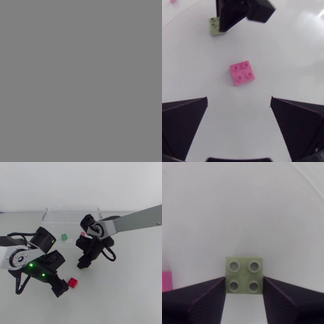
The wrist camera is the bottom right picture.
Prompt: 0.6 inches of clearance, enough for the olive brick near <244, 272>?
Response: nope

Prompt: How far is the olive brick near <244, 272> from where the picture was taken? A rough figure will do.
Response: It's roughly 0.10 meters from the lens.

